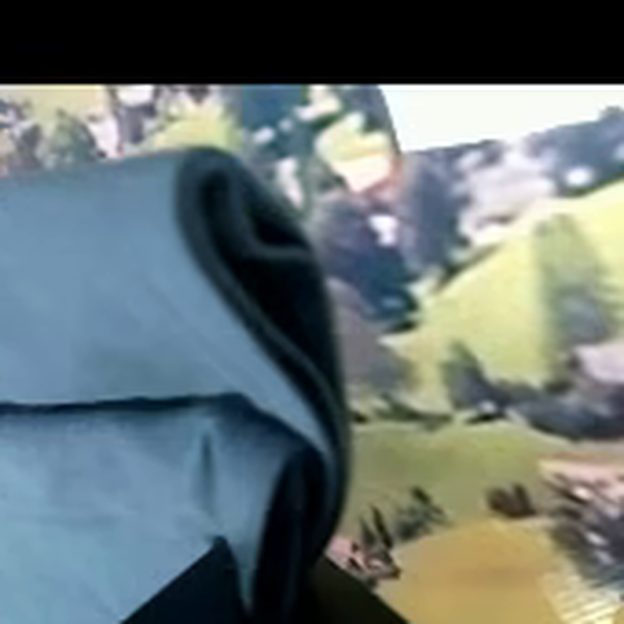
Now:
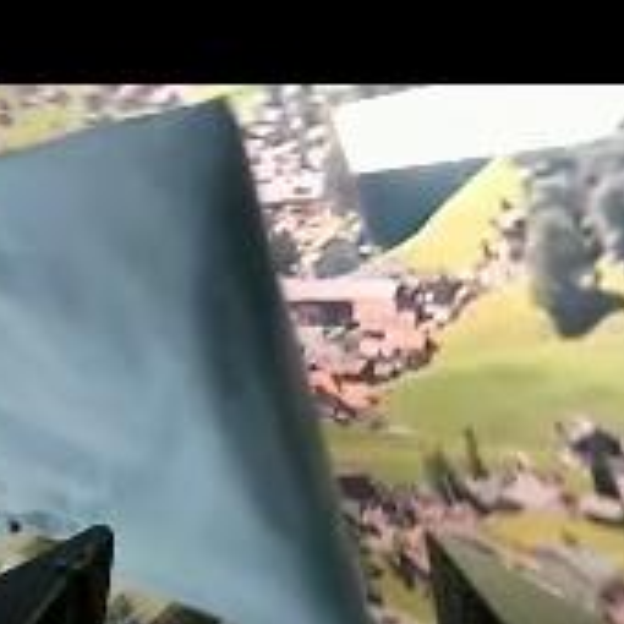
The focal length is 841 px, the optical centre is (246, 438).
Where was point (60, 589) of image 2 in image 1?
on the gripper
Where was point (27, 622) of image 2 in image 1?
on the gripper
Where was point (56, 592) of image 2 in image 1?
on the gripper
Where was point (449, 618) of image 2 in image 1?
on the gripper
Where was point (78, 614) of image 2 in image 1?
on the gripper
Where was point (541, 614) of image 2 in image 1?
on the gripper
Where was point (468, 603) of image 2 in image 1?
on the gripper
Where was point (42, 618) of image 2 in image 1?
on the gripper
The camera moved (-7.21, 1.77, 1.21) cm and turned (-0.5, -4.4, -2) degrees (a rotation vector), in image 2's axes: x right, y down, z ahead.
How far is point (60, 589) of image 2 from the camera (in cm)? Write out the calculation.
Match in image 1: it moves with the camera, so can't triangulate
Depth ≈ 16.9 cm
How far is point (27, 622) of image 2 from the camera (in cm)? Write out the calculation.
Match in image 1: it moves with the camera, so can't triangulate
Depth ≈ 15.4 cm
